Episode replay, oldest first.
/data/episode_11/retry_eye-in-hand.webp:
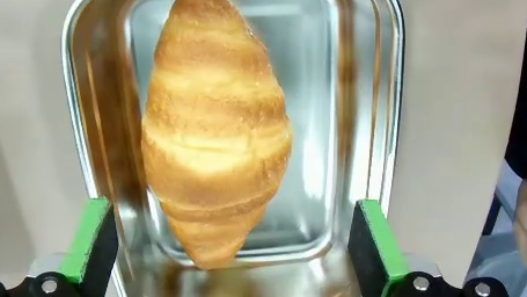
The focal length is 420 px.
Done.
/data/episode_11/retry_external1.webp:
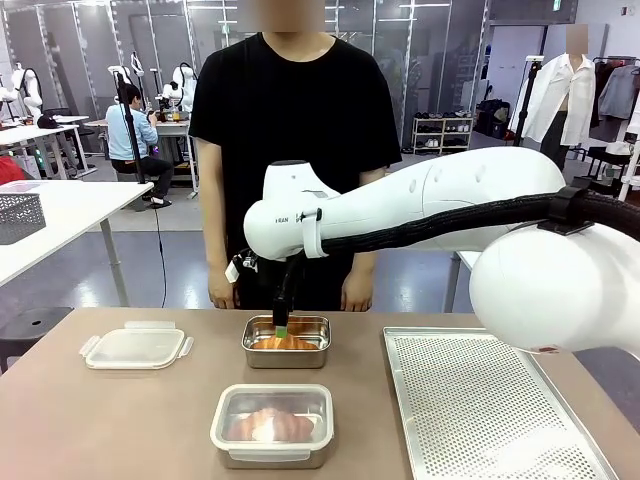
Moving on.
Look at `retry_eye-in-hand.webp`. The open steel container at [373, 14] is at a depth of sixteen centimetres.
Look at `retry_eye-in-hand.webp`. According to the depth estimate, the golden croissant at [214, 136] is sixteen centimetres from the camera.
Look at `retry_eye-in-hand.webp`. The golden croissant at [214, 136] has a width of seven centimetres.
